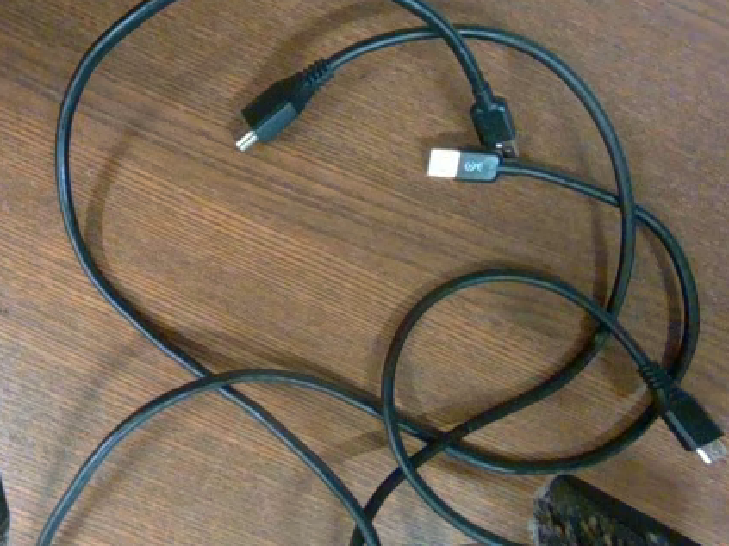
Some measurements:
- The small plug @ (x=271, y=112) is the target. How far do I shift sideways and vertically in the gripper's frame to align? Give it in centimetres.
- To center the small plug @ (x=271, y=112) on the tool axis, the gripper moves 0.6 centimetres to the left and 4.0 centimetres up.
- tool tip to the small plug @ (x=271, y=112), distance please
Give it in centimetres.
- The distance from the fingertips to the small plug @ (x=271, y=112) is 18.4 centimetres.
